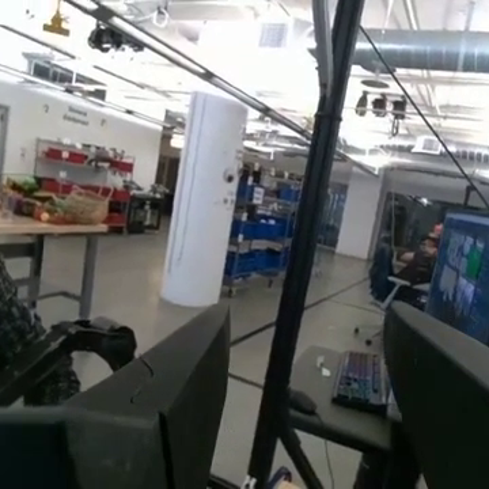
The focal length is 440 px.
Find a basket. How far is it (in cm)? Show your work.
Pixel: (84, 204)
Endpoints: (63, 205), (107, 205)
Apparent size = 107 - 63 = 44 px
True size ≈ 31.3 cm
Depth = focal length × true size / apparent size = 440 × 31.3 / 44 = 313.0 cm
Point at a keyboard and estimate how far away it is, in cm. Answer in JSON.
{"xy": [361, 387], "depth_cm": 137.1}
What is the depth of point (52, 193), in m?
3.42
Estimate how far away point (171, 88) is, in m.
5.51
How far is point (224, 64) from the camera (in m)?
4.63
